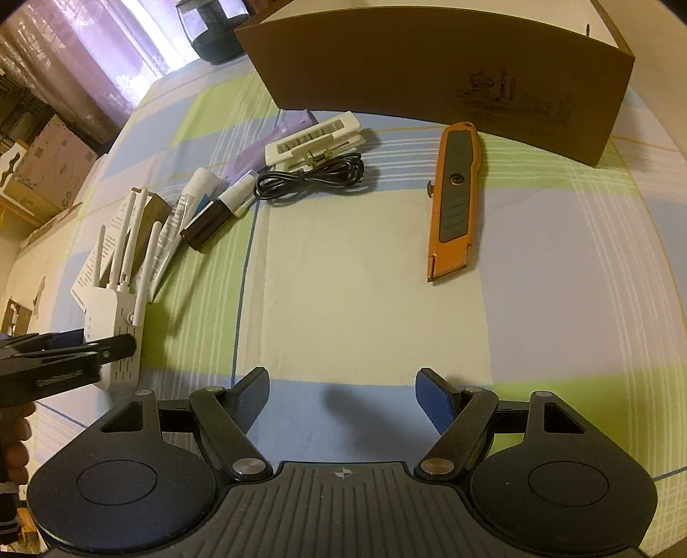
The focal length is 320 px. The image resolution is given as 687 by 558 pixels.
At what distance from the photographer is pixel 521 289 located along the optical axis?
7.23 inches

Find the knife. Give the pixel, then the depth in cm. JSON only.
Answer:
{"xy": [455, 202], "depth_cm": 19.9}

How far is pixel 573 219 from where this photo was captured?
188mm

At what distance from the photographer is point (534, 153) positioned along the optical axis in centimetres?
21.5

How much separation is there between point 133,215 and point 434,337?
282mm

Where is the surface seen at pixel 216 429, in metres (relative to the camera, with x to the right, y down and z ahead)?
(-0.031, 0.033, 0.071)

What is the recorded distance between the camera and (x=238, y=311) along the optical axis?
9.26 inches

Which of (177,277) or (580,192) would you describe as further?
(177,277)

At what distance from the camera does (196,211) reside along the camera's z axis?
0.913ft

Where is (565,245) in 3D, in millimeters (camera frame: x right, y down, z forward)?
(156, -37, 183)

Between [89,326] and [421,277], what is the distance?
271 millimetres

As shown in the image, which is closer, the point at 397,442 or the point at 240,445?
the point at 240,445

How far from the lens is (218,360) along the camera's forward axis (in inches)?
8.84

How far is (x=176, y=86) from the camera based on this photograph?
1.542ft

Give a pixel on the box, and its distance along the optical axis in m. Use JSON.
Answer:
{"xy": [430, 65], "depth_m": 0.194}

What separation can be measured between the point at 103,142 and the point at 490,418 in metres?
2.39

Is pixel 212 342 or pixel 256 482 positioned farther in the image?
pixel 212 342

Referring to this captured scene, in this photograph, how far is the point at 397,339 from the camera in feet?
0.64

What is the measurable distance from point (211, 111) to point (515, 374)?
0.47 m
